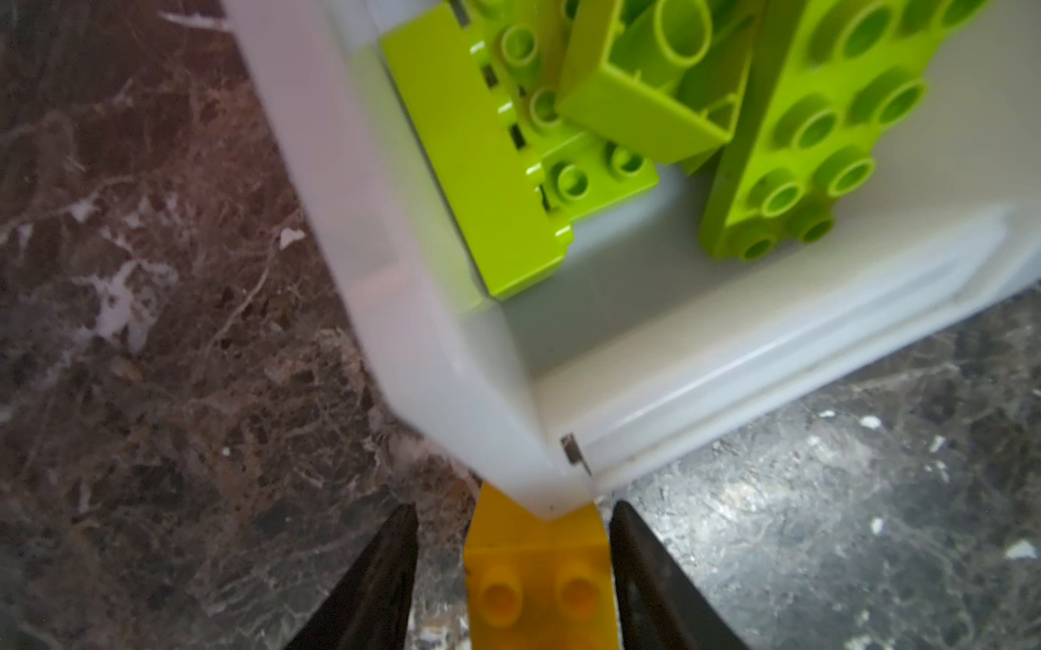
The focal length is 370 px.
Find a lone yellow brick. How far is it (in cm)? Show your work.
Position in the image: (535, 580)
Edges: (464, 566), (611, 566)
Span in the image = 611 - 464 = 147 px
True span ≈ 3.1 cm
Distance = focal length · true span / span in the image = 370 · 3.1 / 147 = 7.8 cm
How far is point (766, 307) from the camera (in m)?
0.073
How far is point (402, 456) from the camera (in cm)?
11.8
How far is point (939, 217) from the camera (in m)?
0.071
